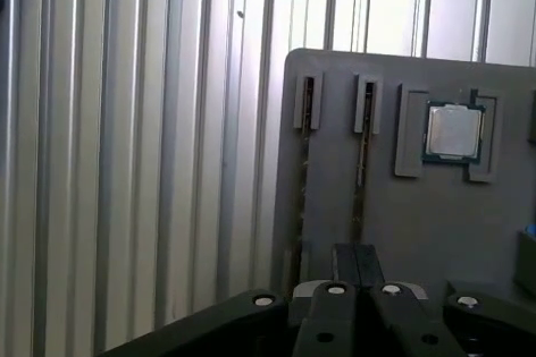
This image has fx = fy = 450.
Does the square silver processor at pixel x=454, y=125 fit in 0.06 m of space side to side?
Yes
So how far away from us is the square silver processor at pixel x=454, y=125 in this picture? Reply in plain English.
The camera is separated from the square silver processor at pixel x=454, y=125 by 0.274 m.
